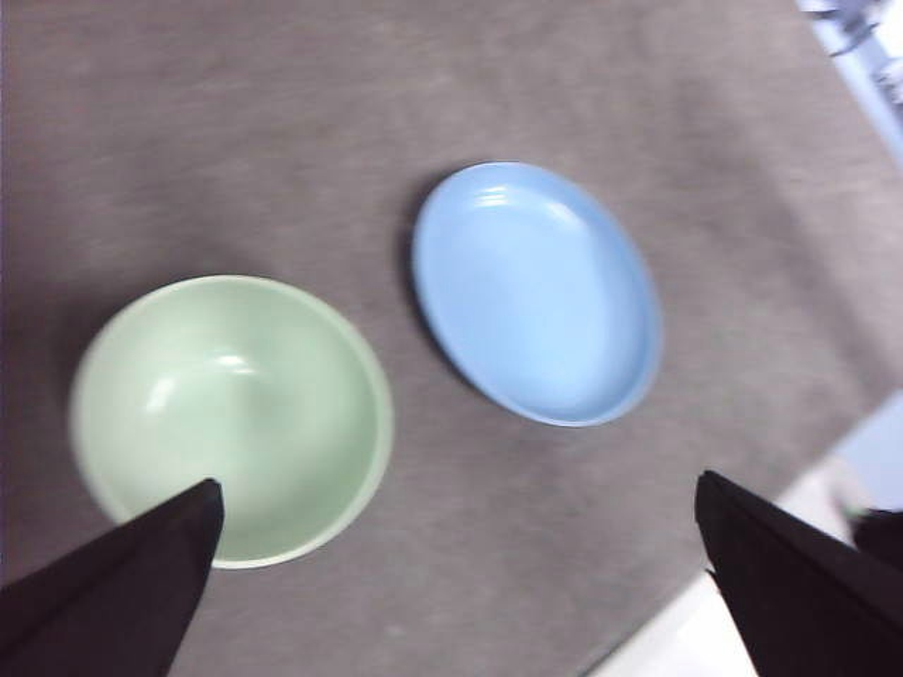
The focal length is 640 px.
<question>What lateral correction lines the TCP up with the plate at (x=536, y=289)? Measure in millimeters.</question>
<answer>53 millimeters to the right</answer>
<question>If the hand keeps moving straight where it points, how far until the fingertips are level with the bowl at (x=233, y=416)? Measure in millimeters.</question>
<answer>205 millimeters</answer>
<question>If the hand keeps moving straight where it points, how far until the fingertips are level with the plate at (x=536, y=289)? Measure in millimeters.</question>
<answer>344 millimeters</answer>
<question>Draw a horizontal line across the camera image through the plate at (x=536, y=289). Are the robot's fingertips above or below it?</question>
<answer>below</answer>
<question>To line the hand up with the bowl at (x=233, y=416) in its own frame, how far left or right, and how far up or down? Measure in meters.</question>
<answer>0.125 meters to the left, 0.090 meters down</answer>
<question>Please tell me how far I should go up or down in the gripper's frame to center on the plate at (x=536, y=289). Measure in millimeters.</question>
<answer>59 millimeters down</answer>
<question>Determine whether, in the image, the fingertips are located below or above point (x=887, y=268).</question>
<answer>below</answer>
